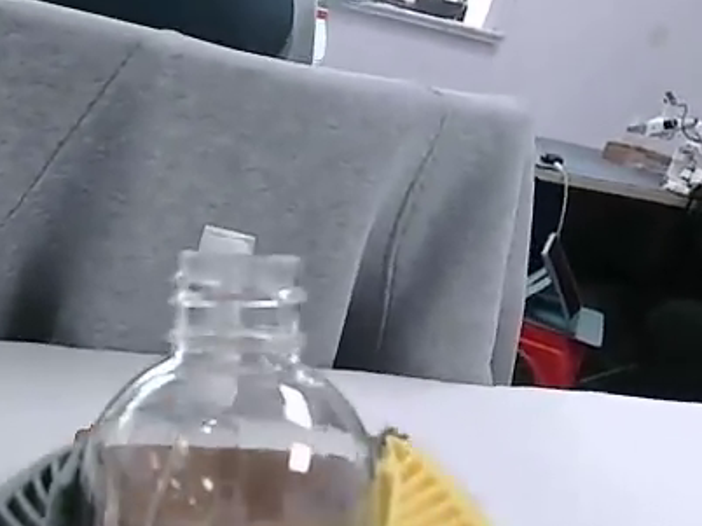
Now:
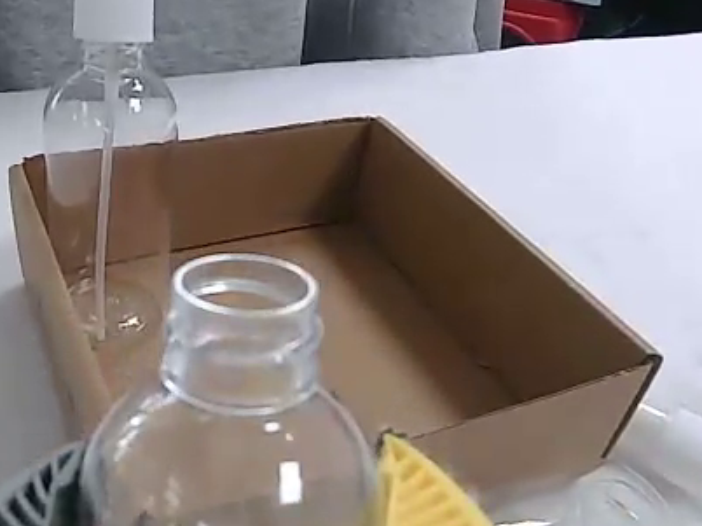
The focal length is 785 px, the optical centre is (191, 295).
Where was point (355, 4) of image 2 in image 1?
[386, 325]
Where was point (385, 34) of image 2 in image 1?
[410, 357]
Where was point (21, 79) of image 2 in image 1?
[83, 337]
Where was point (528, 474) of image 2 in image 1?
out of view
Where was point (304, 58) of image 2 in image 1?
[336, 364]
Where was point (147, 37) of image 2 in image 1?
hidden
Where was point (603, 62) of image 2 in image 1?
[607, 417]
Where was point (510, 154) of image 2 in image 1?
[521, 491]
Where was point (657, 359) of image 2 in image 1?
out of view
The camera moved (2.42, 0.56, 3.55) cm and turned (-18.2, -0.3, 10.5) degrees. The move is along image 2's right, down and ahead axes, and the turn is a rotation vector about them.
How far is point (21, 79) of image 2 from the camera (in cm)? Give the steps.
Match in image 1: (83, 337)
Lens distortion: small
Corrected for the turn = (83, 337) rotated by (18.2, 0.3, -10.5) degrees = (70, 104)
Parallax in x = 70 - 21 = 49 px
Pixels from centre = 70 - 191 = -121 px
Depth = (focal length * move right - pixels from centre * move ahead) / parallax = (785 * 2.42 - (-121) * 3.55) / 49 = (1899.7 - (-429.55)) / 49 = 2329.25 / 49 = 47.5 cm
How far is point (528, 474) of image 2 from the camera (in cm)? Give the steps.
Match in image 1: out of view, so can't triangulate
Estimated depth ≈ 23.3 cm
